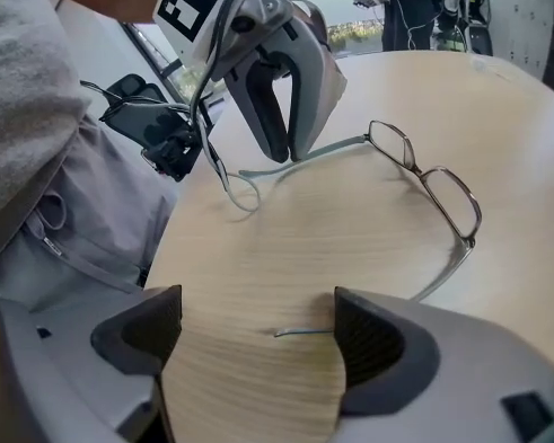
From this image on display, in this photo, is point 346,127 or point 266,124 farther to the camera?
point 346,127

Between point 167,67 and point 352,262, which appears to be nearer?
point 352,262

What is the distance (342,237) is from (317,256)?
27 mm

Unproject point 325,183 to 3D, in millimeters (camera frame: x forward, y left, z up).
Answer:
(172, -51, 39)

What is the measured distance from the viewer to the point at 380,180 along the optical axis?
152 millimetres

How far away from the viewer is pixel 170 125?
42.25 inches

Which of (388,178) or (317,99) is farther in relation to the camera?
(388,178)

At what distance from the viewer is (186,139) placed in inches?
40.57

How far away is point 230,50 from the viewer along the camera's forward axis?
0.338 ft

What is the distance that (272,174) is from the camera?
0.673 ft

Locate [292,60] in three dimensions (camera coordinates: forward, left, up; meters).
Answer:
(0.096, -0.015, 0.119)

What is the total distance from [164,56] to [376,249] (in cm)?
263.5

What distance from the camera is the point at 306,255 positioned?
146mm

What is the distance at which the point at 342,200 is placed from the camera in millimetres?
157

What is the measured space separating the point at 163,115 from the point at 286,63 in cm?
143.1

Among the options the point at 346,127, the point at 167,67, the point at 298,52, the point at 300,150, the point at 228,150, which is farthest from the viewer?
the point at 167,67

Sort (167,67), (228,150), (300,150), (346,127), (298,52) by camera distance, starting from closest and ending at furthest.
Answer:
1. (298,52)
2. (300,150)
3. (346,127)
4. (228,150)
5. (167,67)

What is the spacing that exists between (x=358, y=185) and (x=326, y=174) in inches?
1.41

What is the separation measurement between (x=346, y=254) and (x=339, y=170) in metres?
0.089

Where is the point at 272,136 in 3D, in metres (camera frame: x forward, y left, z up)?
(0.147, 0.003, 0.078)

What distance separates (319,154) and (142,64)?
249.2 centimetres

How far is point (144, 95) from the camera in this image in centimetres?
89.1

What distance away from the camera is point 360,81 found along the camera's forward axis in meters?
0.247
